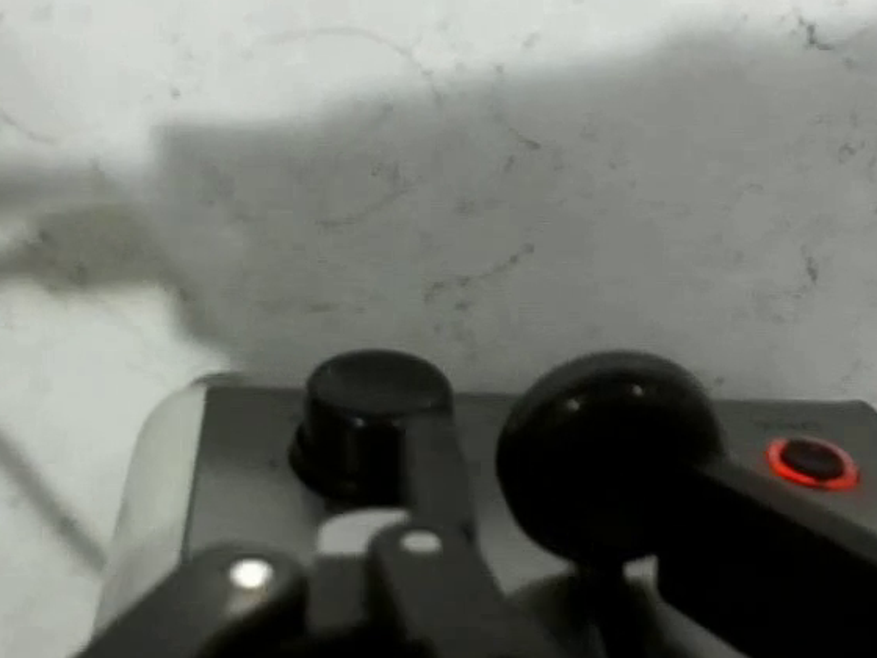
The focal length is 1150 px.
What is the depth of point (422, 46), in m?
0.214
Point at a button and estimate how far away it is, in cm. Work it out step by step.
Position in the image: (815, 462)
Edges: (764, 455), (858, 471)
Span in the image = sqrt((858 - 764)^2 + (471 - 455)^2) = 95 px
True span ≈ 1.6 cm
Depth = focal length * true span / span in the image = 1150 * 1.6 / 95 = 19.4 cm
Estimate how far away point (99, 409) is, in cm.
25.1
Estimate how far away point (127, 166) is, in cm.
22.3
